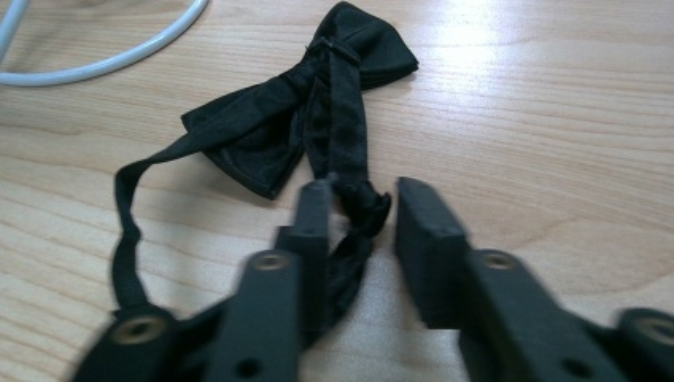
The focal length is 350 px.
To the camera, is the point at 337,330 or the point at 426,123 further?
the point at 426,123

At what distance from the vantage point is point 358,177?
0.327ft

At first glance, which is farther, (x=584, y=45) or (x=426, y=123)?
(x=584, y=45)

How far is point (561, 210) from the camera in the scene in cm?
11.5

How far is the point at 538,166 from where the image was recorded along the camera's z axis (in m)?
0.125

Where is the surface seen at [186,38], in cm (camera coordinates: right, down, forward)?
(-7.5, -7.7, 17.4)

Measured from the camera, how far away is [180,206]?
0.403 ft

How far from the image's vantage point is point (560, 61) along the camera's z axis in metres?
0.153

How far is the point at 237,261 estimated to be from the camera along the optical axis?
0.111 metres

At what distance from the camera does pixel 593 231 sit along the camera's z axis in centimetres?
11.1

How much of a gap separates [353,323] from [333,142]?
0.058 meters

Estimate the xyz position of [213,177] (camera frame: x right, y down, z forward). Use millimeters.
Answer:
(-45, -5, 128)

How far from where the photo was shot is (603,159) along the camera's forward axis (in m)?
0.125

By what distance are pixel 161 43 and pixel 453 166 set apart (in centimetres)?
15.0

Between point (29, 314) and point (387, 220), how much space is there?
4.45 inches

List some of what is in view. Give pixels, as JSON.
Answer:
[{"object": "bow tie", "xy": [318, 120]}]

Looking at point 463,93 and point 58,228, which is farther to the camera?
point 463,93

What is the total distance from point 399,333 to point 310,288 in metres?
0.039
